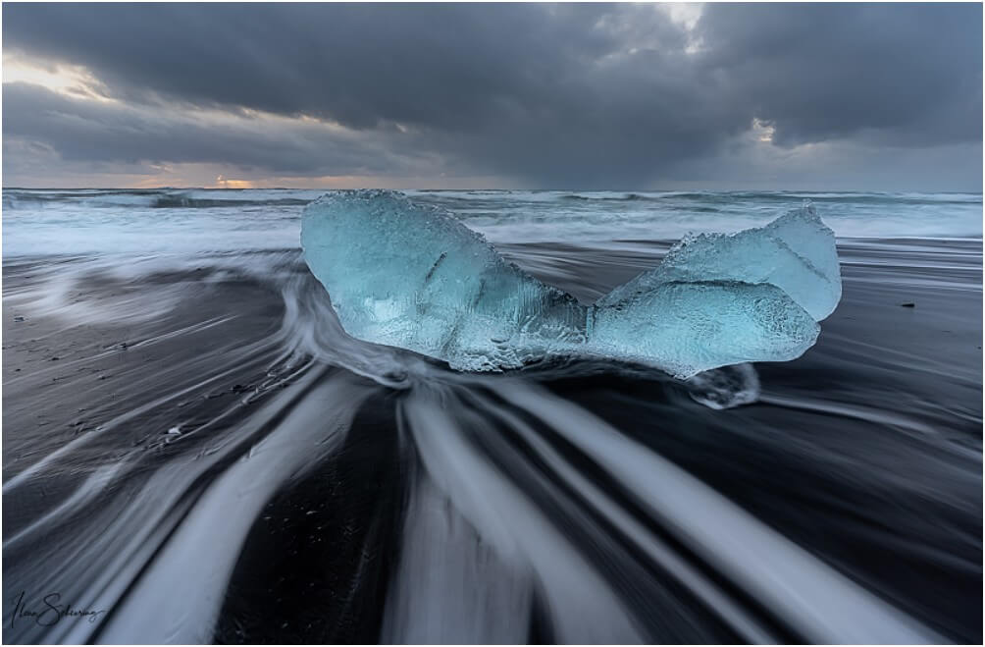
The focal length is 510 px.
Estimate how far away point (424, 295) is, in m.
1.174
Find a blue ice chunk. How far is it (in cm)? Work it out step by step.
Location: (538, 320)
Opposite edges: (313, 273), (829, 308)
Size in the image = √((829 - 313)² + (308 - 273)²) = 517 px
Real size ≈ 120.0 cm
Depth = focal length · real size / size in the image = 510 · 120.0 / 517 = 118.4 cm
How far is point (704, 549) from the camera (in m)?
0.688
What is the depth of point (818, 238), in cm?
131.8
